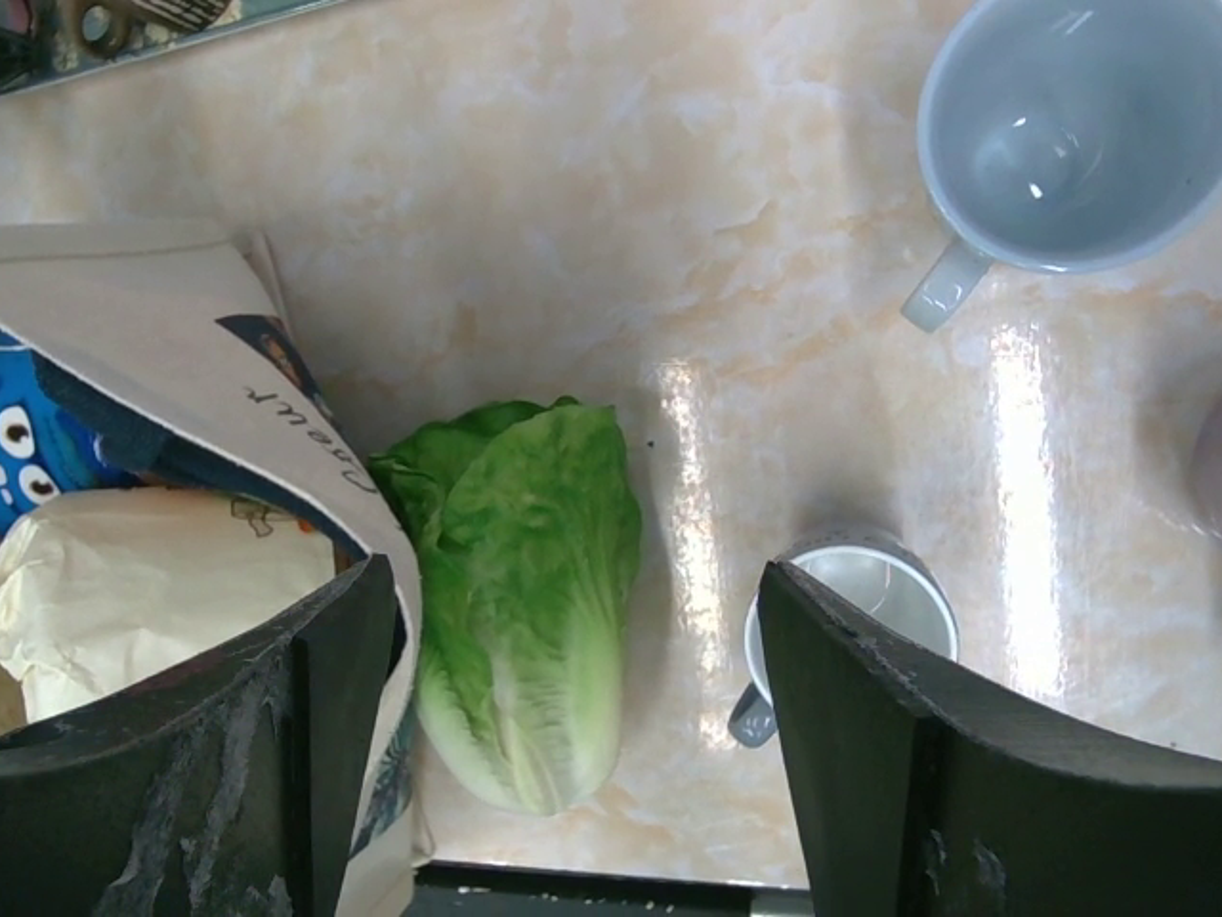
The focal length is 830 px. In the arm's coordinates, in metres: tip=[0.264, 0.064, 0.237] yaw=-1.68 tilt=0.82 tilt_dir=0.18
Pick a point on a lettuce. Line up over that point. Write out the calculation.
Lettuce: at (505, 488)
Where the gripper would land: (735, 466)
Offset right in the image ≈ -0.073 m
Offset up in the image ≈ -0.003 m
Image right, in the arm's axes = (cos(yaw), sin(yaw)) = (cos(-1.68), sin(-1.68)) = (-0.109, -0.994)
Image up, in the arm's axes = (-sin(yaw), cos(yaw)) = (0.994, -0.109)
Move = offset right * image right + offset up * image up = -0.073 * (-0.109, -0.994) + (-0.003) * (0.994, -0.109) = (0.005, 0.073) m
New position = tip + move = (0.264, 0.064) + (0.005, 0.073) = (0.269, 0.137) m
Length of the move = sqrt(0.005^2 + 0.073^2) = 0.073 m
Lined up before moving (within 0.02 m)? 0.073 >= 0.02, so no
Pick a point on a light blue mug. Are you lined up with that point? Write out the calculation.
Light blue mug: at (1089, 106)
Where the gripper would land: (735, 466)
Offset right in the image ≈ 0.123 m
Offset up in the image ≈ 0.131 m
Image right, in the arm's axes = (cos(yaw), sin(yaw)) = (cos(-1.68), sin(-1.68)) = (-0.109, -0.994)
Image up, in the arm's axes = (-sin(yaw), cos(yaw)) = (0.994, -0.109)
Move = offset right * image right + offset up * image up = 0.123 * (-0.109, -0.994) + 0.131 * (0.994, -0.109) = (0.117, -0.137) m
New position = tip + move = (0.264, 0.064) + (0.117, -0.137) = (0.381, -0.073) m
Length of the move = sqrt(0.117^2 + (-0.137)^2) = 0.180 m
Lined up (within 0.02 m)? 0.180 >= 0.02, so no
